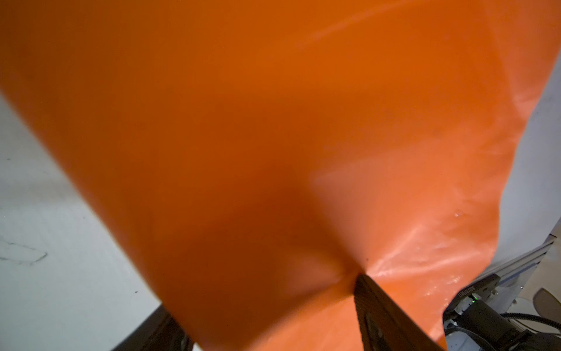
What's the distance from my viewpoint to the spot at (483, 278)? 381 millimeters
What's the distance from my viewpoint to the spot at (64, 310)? 128 millimeters
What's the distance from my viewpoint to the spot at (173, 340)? 73 millimeters
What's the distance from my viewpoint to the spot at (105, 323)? 142 millimeters
